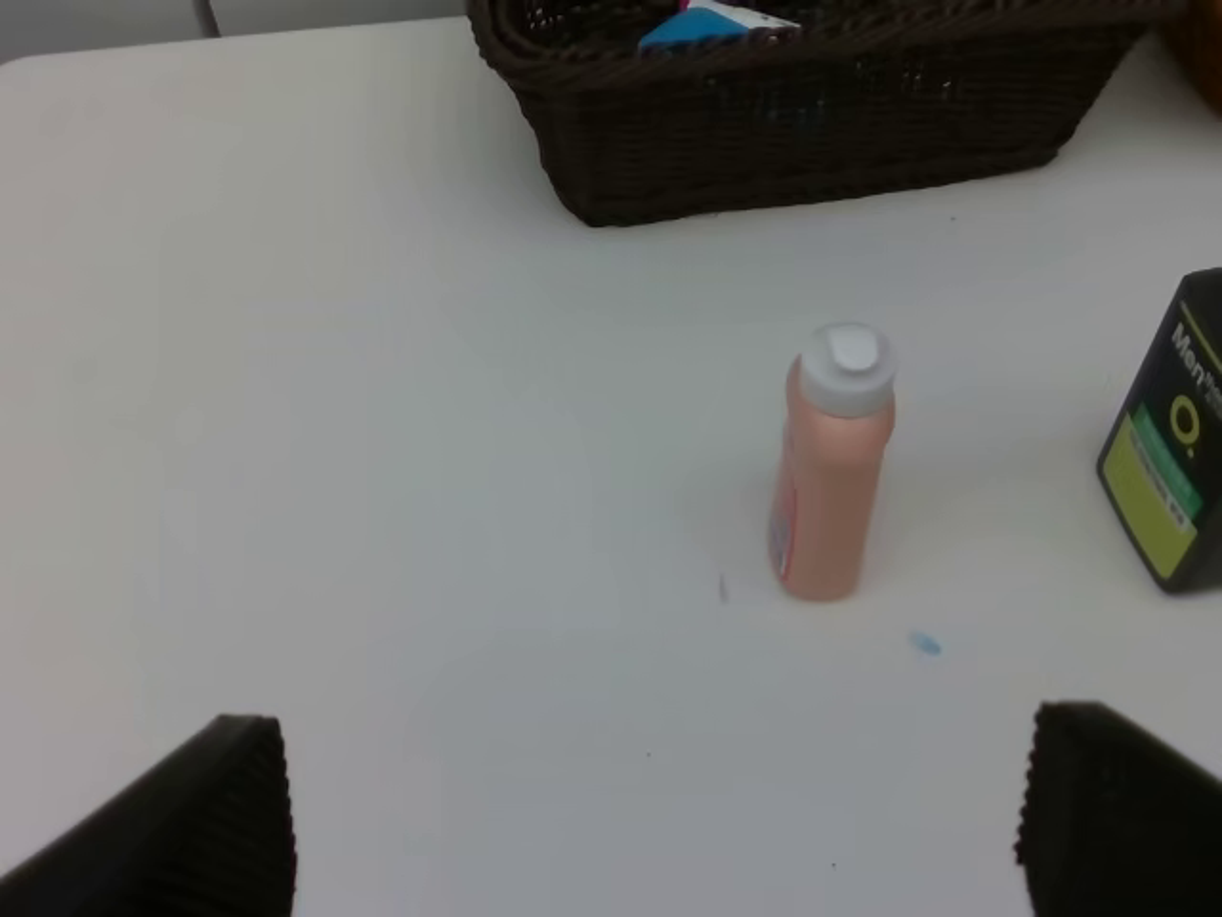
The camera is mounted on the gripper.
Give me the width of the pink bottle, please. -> approx. 30mm
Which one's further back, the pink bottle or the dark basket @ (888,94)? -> the dark basket
